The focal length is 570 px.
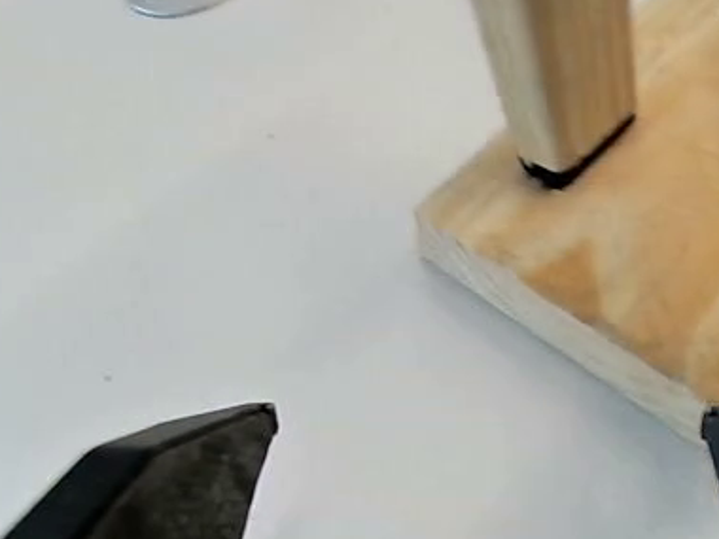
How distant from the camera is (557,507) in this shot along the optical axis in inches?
5.34

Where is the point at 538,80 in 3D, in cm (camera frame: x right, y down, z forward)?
(4.2, -4.4, 13.9)

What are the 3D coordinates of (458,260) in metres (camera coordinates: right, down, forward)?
(0.029, -0.003, 0.170)

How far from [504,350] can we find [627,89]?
0.261 ft

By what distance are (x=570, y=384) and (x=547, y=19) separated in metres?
0.091

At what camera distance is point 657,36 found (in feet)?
0.616

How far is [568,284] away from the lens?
5.65 inches

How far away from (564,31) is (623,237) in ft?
0.170

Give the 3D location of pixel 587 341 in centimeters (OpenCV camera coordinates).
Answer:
(5.9, 1.8, 14.1)

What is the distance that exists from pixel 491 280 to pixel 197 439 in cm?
10.5

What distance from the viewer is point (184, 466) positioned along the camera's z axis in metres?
0.075

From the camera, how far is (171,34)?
0.296 m

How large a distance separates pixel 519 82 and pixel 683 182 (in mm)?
55

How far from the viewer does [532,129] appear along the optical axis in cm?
15.1

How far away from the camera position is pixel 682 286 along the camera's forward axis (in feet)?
0.440

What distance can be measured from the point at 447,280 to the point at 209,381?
0.263 ft

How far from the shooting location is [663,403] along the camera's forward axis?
0.131 metres

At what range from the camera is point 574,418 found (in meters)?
0.147
